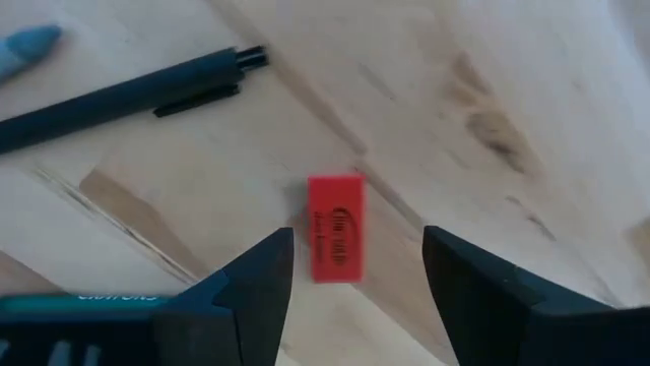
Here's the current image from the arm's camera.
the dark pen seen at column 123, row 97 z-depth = 11 cm
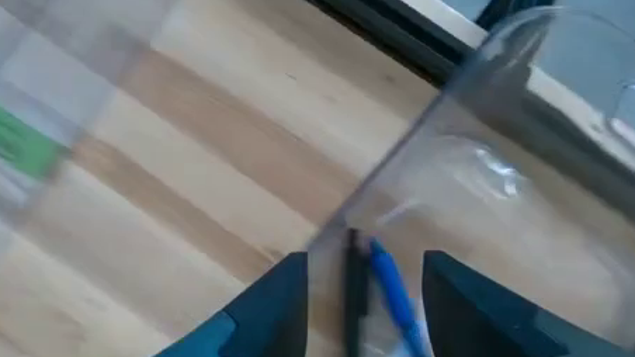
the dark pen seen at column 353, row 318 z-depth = 22 cm
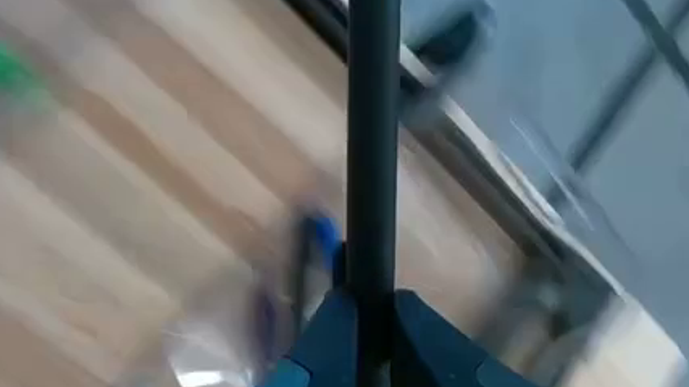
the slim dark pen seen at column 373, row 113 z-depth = 10 cm
